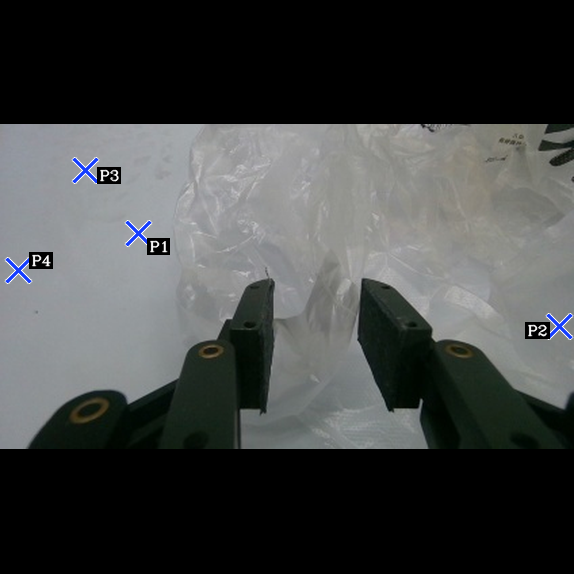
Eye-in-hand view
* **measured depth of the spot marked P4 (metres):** 0.18
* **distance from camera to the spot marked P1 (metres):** 0.20
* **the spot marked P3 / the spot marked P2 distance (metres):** 0.34
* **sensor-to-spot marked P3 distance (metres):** 0.24
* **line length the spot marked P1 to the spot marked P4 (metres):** 0.07
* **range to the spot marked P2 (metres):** 0.15
